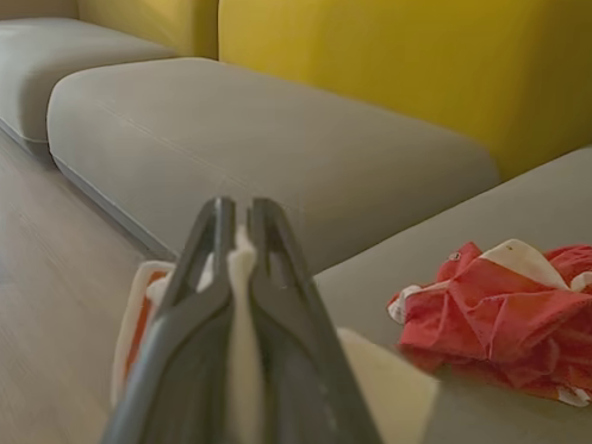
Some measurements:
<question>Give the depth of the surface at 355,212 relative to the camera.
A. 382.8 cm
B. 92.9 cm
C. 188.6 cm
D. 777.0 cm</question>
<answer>B</answer>
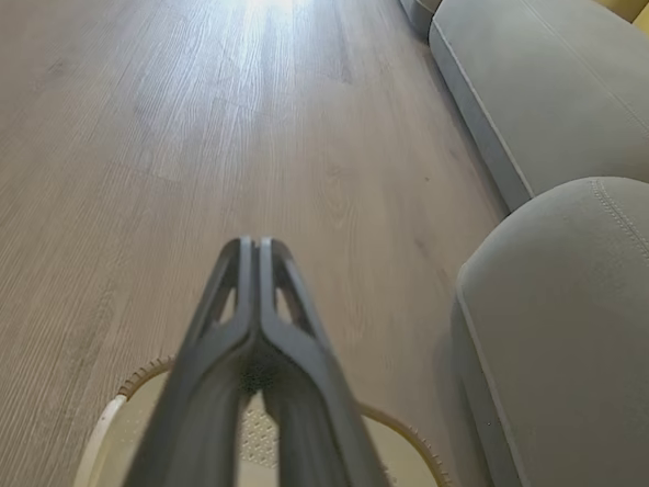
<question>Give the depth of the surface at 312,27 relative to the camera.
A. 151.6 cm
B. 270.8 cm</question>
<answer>A</answer>
